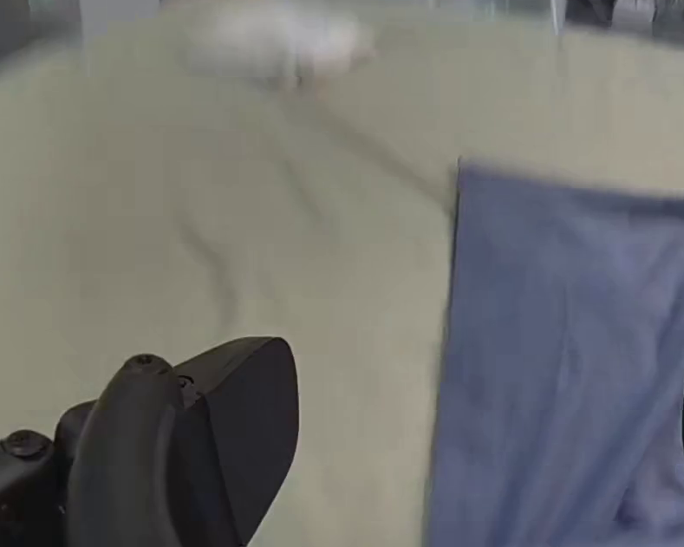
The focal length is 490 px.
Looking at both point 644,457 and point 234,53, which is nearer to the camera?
point 644,457

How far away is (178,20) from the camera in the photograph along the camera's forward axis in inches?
33.97

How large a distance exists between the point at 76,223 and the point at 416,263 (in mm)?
316

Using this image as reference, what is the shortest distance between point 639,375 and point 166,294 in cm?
35.2

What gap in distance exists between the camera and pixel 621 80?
27.23 inches

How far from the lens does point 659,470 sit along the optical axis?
0.255m

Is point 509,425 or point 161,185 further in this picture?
point 161,185

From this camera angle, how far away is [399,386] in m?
0.324

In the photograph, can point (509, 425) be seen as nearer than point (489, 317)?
Yes

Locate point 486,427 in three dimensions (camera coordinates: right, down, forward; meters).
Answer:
(0.084, 0.100, 0.297)

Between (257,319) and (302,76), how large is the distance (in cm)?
42.6

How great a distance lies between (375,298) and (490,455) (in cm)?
14.6

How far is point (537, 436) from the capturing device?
0.944 feet

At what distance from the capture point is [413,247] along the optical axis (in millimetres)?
416

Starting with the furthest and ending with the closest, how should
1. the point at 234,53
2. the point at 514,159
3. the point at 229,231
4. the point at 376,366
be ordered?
the point at 234,53
the point at 514,159
the point at 229,231
the point at 376,366

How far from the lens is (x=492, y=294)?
14.59 inches

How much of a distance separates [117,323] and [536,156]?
454mm

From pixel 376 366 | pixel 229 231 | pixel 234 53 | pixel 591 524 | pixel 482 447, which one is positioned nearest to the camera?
pixel 591 524

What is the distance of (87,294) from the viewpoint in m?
0.379

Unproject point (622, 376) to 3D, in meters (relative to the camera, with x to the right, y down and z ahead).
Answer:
(0.188, 0.083, 0.306)

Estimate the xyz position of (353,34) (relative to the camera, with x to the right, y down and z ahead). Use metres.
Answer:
(0.004, -0.391, 0.754)

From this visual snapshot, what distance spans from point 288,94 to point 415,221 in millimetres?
294

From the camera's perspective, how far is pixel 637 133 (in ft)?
1.819
